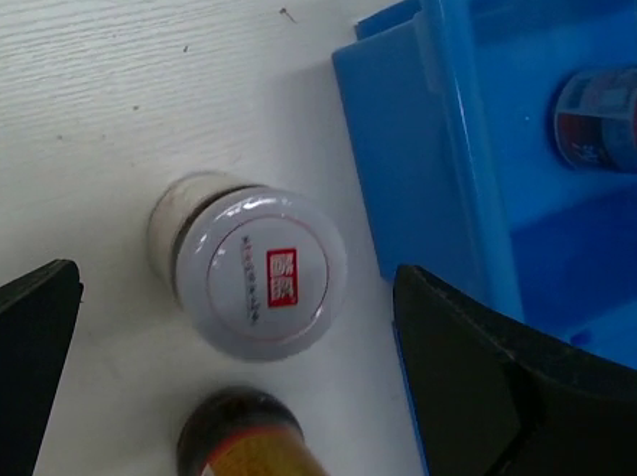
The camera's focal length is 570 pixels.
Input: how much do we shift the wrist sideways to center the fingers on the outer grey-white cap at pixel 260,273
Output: right by 0.8 cm
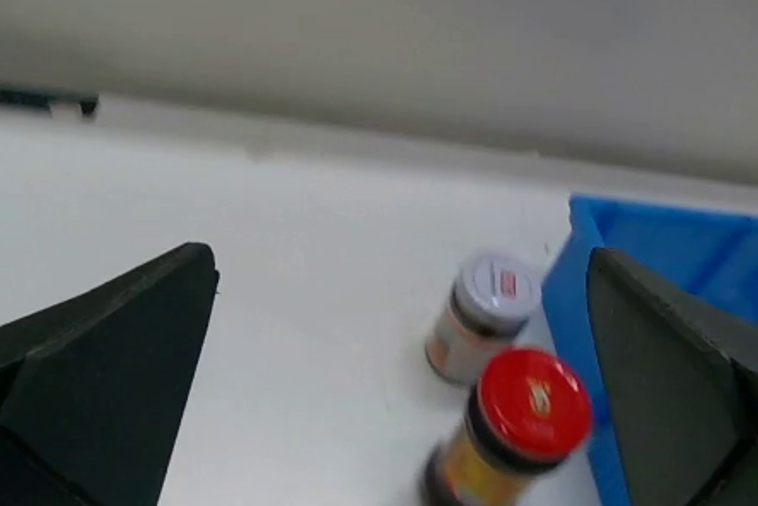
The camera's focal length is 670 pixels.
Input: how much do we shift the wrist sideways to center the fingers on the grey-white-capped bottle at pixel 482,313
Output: right by 4.7 cm
